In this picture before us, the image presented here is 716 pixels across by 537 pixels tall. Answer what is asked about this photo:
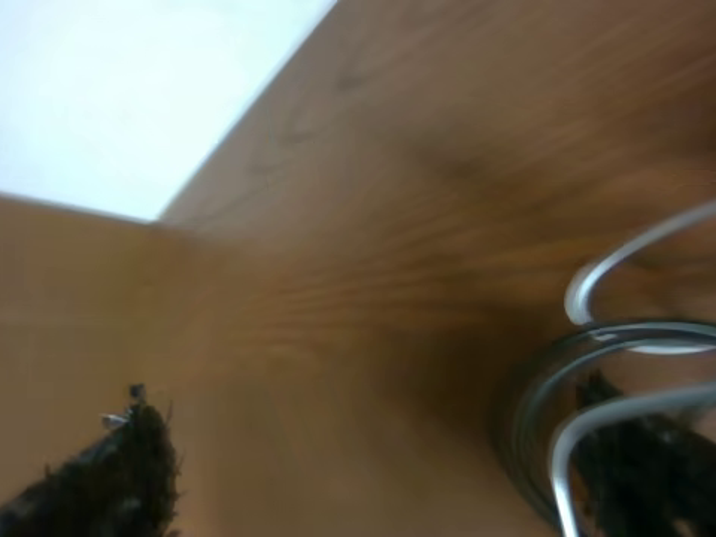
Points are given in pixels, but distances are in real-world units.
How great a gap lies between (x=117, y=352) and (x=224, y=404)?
1.598 feet

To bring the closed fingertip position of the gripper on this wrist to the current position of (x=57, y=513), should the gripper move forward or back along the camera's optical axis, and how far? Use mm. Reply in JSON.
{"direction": "back", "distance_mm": 27}

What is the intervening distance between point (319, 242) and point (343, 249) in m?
0.039

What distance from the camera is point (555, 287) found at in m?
0.228

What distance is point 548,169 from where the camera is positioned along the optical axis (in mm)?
241

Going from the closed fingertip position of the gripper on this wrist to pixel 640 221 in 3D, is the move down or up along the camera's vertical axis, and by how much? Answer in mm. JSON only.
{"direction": "up", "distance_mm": 54}

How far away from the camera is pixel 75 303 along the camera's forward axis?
34.90 inches

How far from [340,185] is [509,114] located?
6.48 inches

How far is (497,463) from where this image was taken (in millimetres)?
241

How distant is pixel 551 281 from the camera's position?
0.231 meters

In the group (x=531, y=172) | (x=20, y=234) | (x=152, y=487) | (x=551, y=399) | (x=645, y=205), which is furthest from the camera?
(x=20, y=234)

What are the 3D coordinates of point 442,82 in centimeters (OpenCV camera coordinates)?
(5.5, -12.0, 31.3)

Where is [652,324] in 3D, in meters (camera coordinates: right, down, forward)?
(0.117, 0.022, 0.192)

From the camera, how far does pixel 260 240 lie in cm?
51.1

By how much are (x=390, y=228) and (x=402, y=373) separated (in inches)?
3.87

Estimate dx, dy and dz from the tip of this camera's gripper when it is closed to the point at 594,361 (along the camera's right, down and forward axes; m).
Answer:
(0.103, 0.006, 0.114)

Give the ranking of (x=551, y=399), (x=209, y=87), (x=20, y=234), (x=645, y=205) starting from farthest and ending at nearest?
(x=20, y=234), (x=209, y=87), (x=551, y=399), (x=645, y=205)

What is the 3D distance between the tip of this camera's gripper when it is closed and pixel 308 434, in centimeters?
30.9

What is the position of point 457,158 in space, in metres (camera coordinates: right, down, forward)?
(0.060, -0.066, 0.292)

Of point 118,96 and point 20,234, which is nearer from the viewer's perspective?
point 118,96

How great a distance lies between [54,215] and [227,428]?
650 millimetres

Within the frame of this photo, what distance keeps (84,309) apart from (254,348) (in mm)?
573

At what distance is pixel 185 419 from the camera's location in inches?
24.40

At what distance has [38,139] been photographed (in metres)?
0.697

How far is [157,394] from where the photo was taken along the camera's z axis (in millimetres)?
742

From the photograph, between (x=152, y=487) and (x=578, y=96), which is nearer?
(x=152, y=487)

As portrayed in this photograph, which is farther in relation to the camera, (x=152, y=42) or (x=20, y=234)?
(x=20, y=234)
